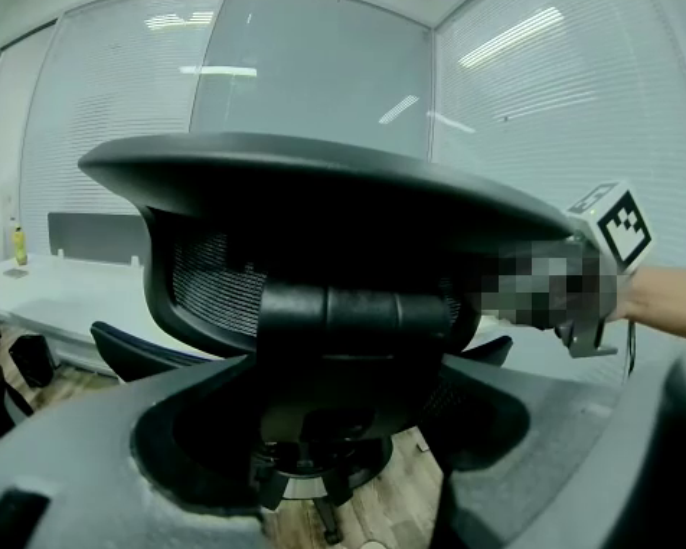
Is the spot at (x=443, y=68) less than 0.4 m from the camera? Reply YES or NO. NO
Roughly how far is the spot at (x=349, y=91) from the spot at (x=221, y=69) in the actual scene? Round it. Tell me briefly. Somewhere around 0.65 m.
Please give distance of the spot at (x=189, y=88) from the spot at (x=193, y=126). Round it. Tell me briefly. Somewhere around 0.20 m.
